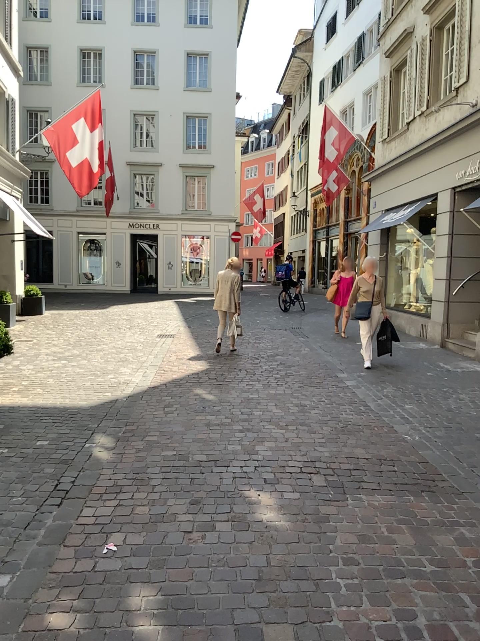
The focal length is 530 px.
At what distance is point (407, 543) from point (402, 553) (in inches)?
4.7

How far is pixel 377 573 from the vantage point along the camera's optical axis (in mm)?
2666

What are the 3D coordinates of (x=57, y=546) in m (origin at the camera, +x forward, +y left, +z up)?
(2.91, 1.00, -1.24)

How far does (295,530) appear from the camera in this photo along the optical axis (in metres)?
3.06

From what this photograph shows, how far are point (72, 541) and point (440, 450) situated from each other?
2.98 meters

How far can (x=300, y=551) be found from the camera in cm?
285

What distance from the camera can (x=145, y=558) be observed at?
276 cm

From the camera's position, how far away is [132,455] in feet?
13.7

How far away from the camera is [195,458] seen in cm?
412

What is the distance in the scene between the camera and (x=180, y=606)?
7.84 feet

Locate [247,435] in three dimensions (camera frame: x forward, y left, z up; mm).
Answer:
(4656, -57, -1021)

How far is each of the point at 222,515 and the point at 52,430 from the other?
7.18 feet

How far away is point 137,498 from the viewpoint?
345 cm

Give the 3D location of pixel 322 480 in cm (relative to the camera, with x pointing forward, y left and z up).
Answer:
(376, -58, -114)

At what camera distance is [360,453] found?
4.32 metres
